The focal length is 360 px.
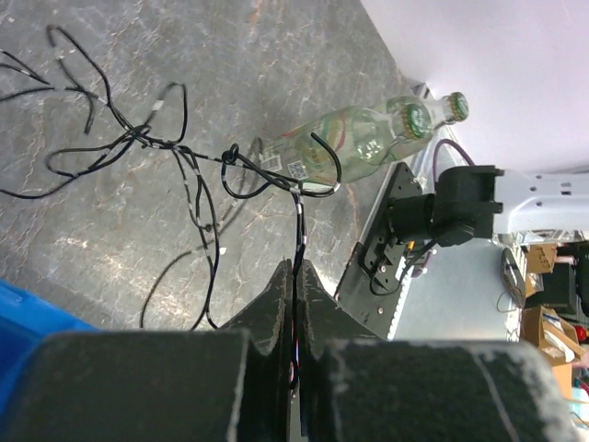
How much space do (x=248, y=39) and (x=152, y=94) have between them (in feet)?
0.459

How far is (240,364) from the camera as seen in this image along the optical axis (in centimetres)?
3.8

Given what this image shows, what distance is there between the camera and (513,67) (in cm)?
58.9

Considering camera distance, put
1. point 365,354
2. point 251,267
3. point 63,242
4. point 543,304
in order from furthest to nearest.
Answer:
1. point 543,304
2. point 251,267
3. point 63,242
4. point 365,354

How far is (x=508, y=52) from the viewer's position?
22.61 inches

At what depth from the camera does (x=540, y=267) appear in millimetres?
2662

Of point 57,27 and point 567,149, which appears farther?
point 567,149

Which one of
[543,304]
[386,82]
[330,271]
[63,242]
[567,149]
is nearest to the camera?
[63,242]

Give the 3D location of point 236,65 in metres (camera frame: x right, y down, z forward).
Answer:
(-0.067, -0.162, 0.372)

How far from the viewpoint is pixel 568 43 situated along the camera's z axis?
0.534 metres

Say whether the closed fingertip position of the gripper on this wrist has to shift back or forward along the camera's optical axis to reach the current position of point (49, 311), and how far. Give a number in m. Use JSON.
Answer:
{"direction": "forward", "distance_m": 0.043}

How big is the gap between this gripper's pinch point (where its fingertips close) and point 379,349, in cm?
11.6

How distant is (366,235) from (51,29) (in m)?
0.387

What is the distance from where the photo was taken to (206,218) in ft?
1.069

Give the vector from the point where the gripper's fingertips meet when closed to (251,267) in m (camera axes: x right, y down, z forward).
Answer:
(-0.045, 0.025, 0.204)

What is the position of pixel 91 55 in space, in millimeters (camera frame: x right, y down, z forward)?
(-161, -129, 276)

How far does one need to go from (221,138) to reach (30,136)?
152mm

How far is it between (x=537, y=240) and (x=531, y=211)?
437 millimetres

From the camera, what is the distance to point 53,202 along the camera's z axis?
24.7 cm

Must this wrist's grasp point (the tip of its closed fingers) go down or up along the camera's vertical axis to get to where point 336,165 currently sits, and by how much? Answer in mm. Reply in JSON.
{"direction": "up", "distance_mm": 67}

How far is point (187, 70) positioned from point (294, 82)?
14.2cm

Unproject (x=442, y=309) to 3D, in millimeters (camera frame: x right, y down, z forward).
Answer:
(237, 147, 601)

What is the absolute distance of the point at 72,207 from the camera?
25.4 cm

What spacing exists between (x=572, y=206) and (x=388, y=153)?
0.225 metres

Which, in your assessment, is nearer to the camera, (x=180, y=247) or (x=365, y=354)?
(x=365, y=354)

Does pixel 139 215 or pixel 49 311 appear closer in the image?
pixel 49 311

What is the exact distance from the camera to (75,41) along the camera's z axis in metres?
0.269
